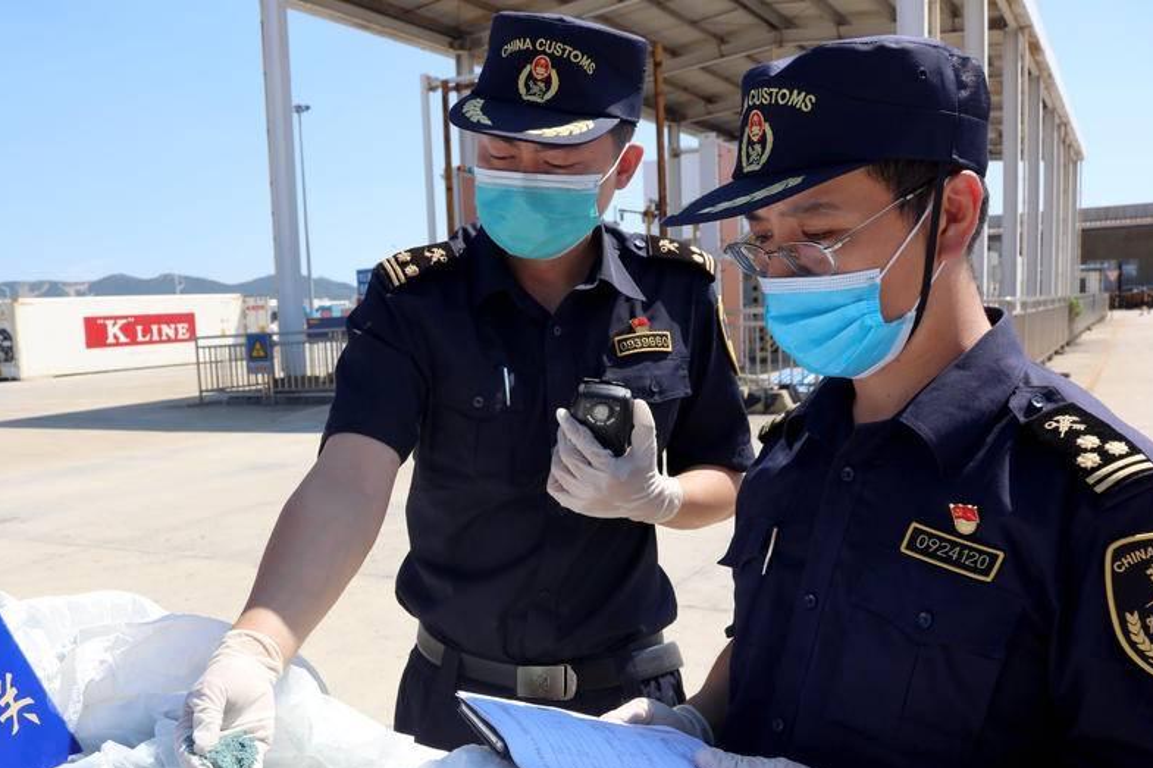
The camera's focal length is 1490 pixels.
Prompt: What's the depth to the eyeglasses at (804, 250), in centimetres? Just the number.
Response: 108.4

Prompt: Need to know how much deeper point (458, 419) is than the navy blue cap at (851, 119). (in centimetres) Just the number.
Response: 46.8

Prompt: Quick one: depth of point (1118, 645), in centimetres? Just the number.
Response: 91.1

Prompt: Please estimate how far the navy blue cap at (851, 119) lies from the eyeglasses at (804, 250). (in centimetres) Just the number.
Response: 10.3

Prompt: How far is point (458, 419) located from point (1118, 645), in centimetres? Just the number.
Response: 71.4

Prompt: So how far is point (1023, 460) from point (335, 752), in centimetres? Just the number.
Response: 56.8

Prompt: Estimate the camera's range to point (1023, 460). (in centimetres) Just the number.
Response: 98.5

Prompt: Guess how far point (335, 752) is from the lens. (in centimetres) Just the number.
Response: 121.6

